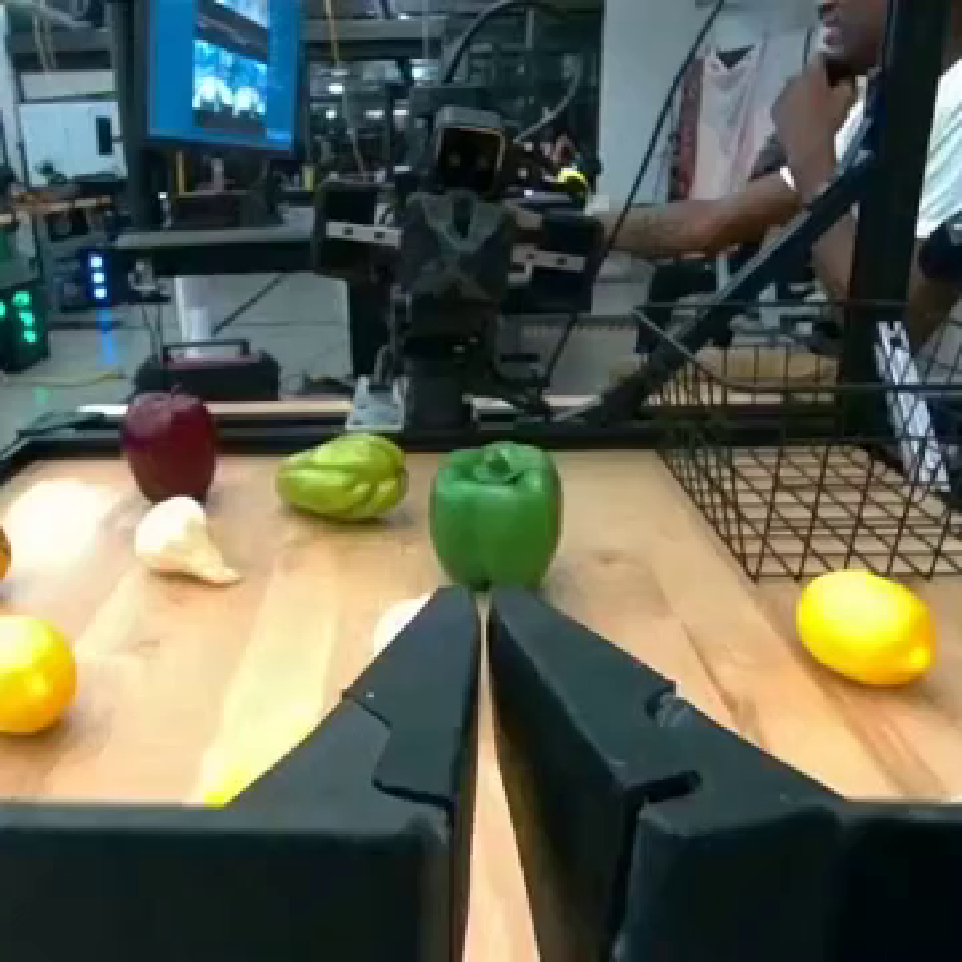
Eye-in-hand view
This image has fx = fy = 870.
1. Which side of the pepper at (498,482), right or left, should a spoon go if it must sit between the pepper at (498,482) and the yellow lemon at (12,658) in the picture?
left
2. The garlic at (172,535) sits toward which compass direction, east or west, if this photo was taken with the camera level and looking north?
west
3. Viewing the camera frame through a mirror by mistake, on which side of the gripper would the garlic seem to be, left or right?
right
4. If this photo were flipped top to bottom, would the yellow lemon appear to the right or left of the pepper at (498,482)?
left
